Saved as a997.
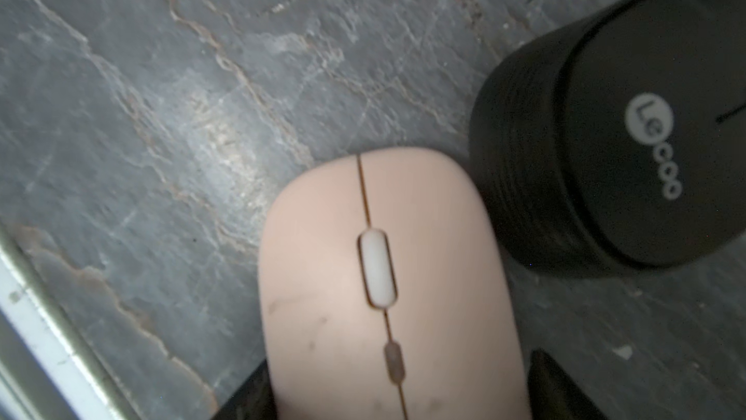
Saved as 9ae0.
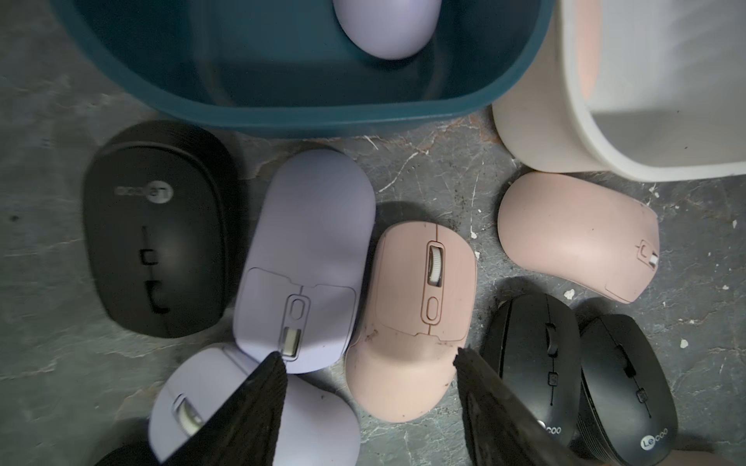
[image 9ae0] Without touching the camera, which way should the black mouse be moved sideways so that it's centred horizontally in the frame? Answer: right
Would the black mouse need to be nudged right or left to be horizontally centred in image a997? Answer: left
